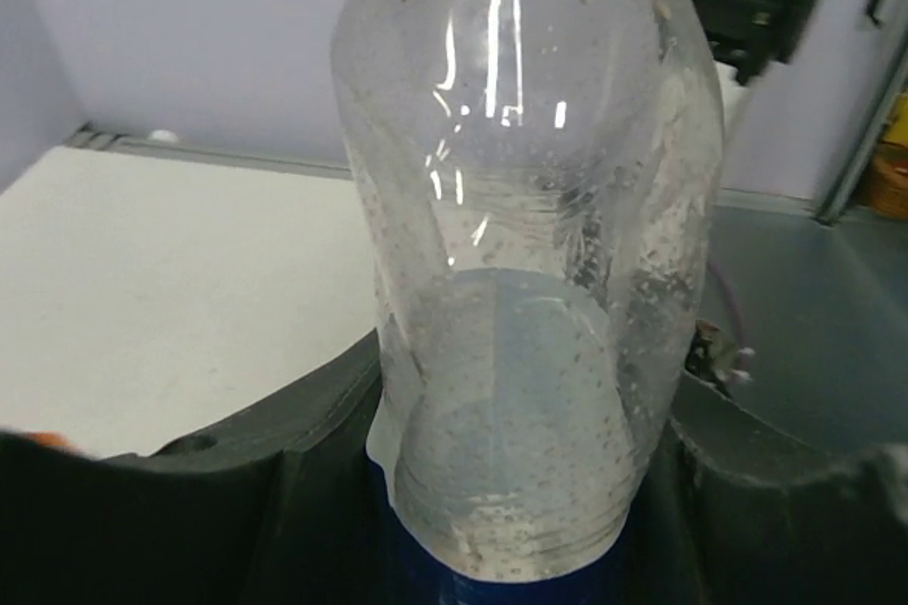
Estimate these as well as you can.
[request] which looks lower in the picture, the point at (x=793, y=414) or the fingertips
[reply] The point at (x=793, y=414)
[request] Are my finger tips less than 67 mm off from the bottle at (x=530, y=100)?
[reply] Nope
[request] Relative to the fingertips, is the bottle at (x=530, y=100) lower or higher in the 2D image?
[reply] Higher
